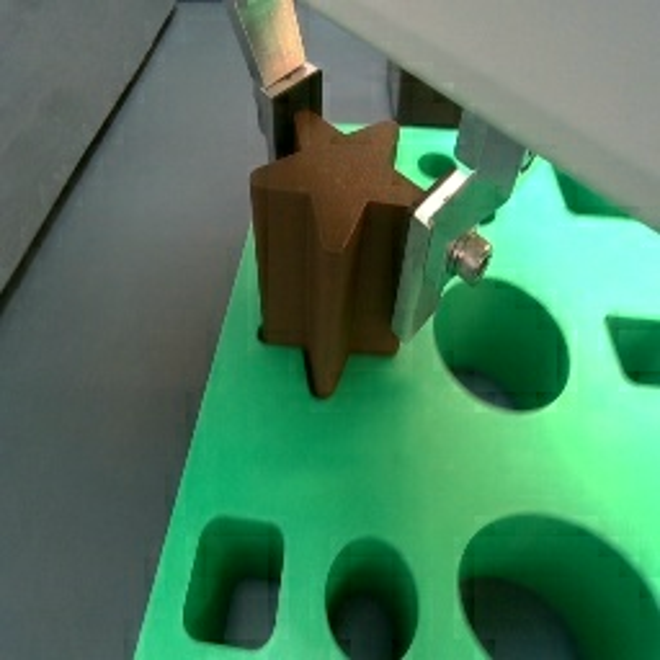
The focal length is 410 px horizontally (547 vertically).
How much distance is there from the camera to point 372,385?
0.141 m

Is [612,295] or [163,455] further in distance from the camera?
[163,455]

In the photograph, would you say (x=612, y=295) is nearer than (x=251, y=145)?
Yes

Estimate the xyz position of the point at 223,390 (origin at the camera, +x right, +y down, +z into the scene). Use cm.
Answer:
(-3.5, 1.5, 14.1)

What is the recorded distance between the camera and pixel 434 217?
103 mm

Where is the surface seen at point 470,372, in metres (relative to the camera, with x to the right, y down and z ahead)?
(0.072, 0.015, 0.197)

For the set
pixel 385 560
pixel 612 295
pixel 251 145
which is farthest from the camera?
pixel 251 145

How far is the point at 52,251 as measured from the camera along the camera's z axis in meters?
0.265

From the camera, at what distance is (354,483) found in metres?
0.124

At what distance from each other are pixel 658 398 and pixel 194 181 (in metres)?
0.286

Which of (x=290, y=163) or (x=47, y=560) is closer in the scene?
(x=290, y=163)

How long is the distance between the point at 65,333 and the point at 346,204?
195mm

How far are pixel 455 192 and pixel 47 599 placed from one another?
7.44 inches

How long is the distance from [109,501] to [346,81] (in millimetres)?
328

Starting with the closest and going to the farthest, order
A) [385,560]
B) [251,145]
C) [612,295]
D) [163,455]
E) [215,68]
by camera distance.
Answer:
1. [385,560]
2. [612,295]
3. [163,455]
4. [251,145]
5. [215,68]

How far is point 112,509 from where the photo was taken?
178 millimetres

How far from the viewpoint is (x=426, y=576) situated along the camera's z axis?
11.1 centimetres

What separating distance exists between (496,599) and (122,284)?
0.769 ft

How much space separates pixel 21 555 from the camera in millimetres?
169

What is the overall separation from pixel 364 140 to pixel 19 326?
0.221 m

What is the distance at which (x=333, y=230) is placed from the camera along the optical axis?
109mm

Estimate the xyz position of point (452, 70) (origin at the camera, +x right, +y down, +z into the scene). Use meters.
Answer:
(0.023, -0.034, 0.069)

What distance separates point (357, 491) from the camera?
0.404ft
